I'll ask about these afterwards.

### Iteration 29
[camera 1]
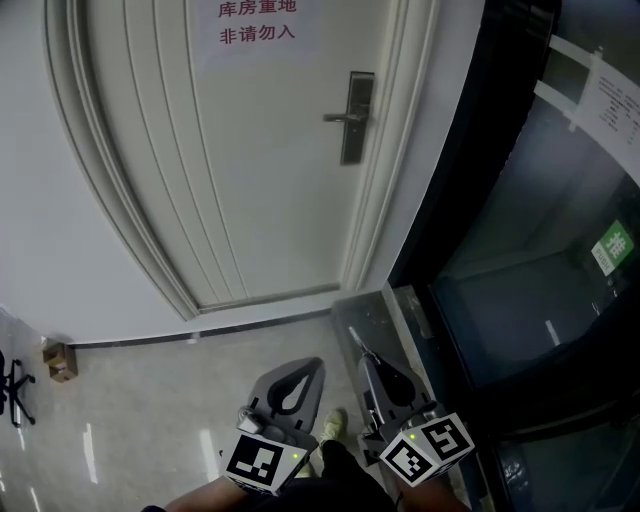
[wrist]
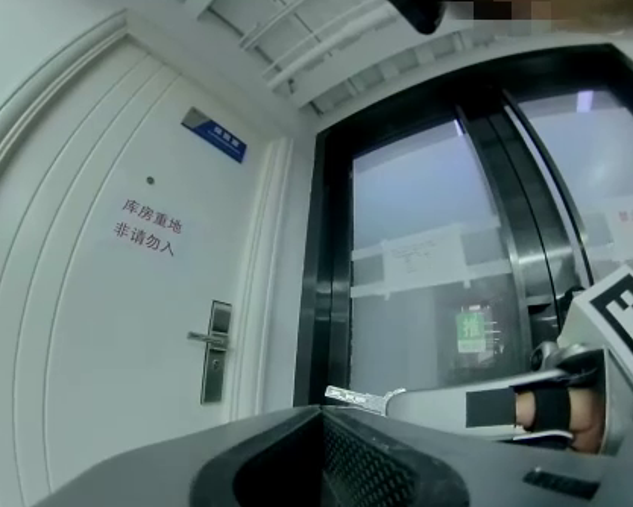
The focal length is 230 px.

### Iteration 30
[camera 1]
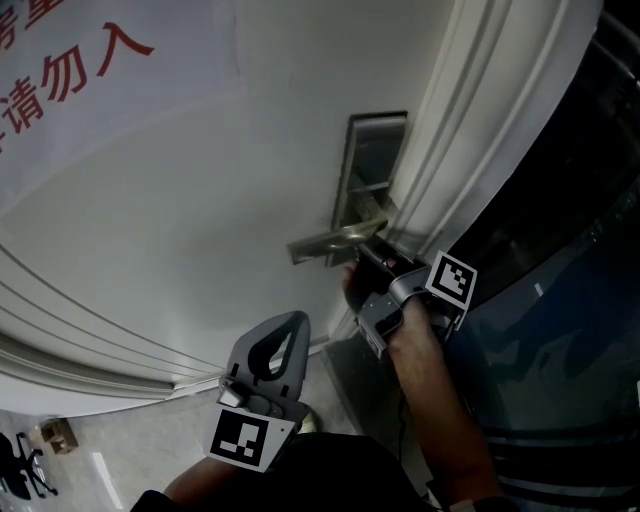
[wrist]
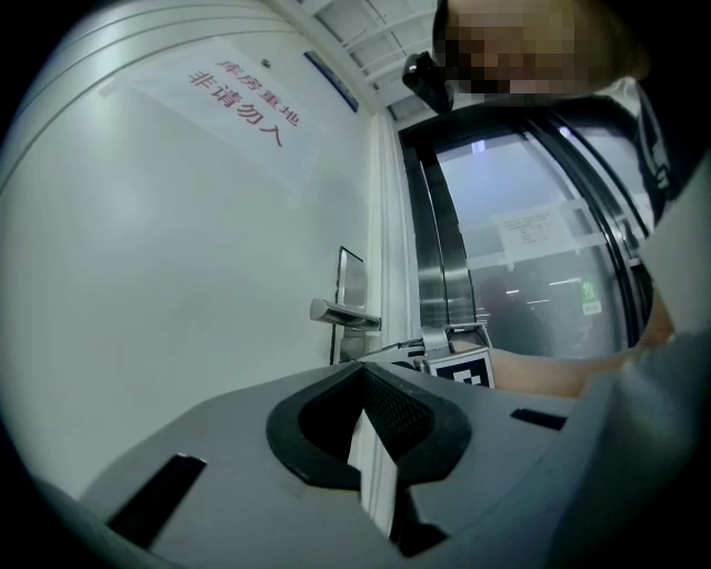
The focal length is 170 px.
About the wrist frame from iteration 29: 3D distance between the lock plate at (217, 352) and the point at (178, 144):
28.8 inches
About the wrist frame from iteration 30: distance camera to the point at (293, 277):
8.0 inches
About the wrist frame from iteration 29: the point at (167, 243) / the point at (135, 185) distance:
8.0 inches
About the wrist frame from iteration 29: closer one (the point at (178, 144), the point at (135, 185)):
The point at (135, 185)
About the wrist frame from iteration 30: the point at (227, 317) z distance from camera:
5.2 inches
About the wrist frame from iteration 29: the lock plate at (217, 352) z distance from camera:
25.4 inches
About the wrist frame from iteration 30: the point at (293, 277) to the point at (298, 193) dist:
5.0 inches
